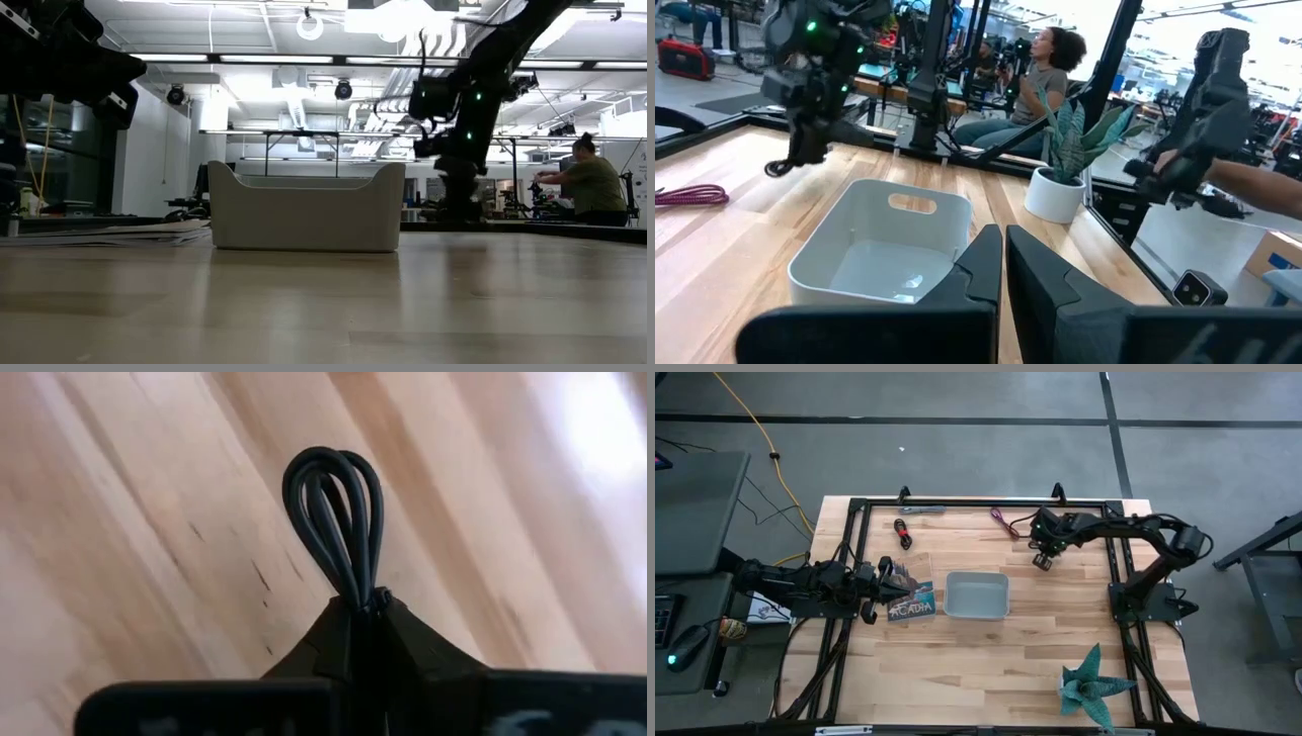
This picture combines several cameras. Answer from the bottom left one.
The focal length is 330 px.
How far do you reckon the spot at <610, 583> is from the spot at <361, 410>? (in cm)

14.0 cm

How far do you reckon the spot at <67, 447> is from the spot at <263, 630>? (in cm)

10.0 cm

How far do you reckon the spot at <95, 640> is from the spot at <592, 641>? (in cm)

21.5 cm

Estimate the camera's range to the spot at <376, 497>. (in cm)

11.0 cm

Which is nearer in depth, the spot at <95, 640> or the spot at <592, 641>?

The spot at <95, 640>

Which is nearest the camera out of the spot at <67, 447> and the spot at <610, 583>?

The spot at <67, 447>

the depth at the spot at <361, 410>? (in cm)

13.3 cm

